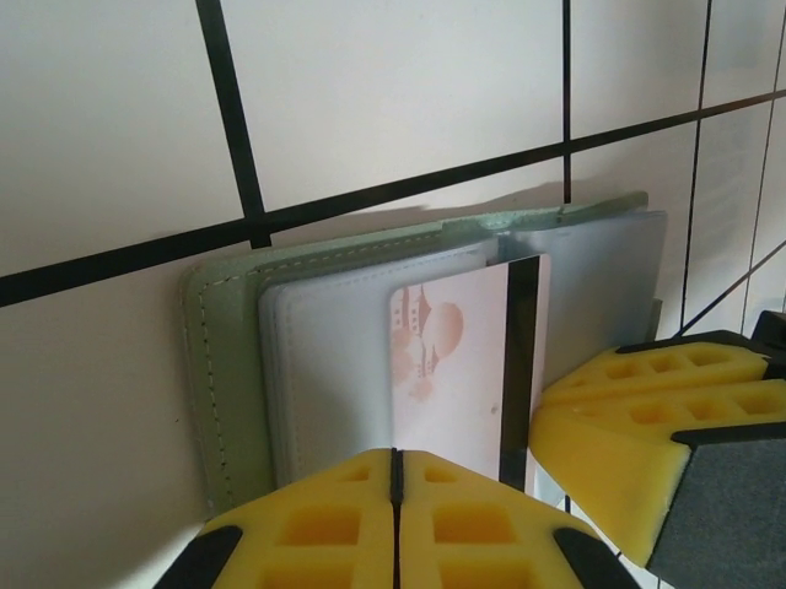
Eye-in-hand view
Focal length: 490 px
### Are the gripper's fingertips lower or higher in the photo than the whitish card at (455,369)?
The gripper's fingertips are lower in the photo.

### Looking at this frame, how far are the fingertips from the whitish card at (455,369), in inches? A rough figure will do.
1 in from the fingertips.

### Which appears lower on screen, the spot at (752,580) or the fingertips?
In the photo, the spot at (752,580) appears lower than the fingertips.

